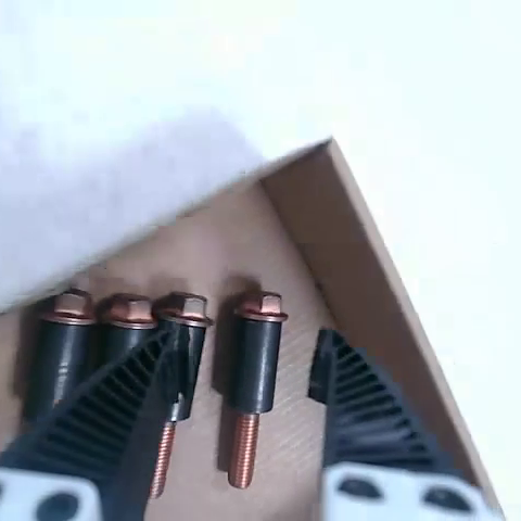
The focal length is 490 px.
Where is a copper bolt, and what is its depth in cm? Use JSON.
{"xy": [240, 474], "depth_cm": 18.6}
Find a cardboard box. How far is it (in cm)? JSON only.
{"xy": [291, 232], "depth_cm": 19.5}
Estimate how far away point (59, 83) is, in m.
0.168
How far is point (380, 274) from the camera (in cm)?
16.0
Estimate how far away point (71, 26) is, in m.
0.168
